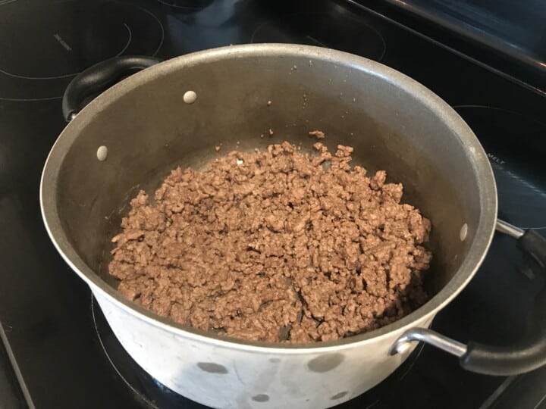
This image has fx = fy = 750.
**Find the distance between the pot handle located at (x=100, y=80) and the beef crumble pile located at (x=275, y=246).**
18.5 centimeters

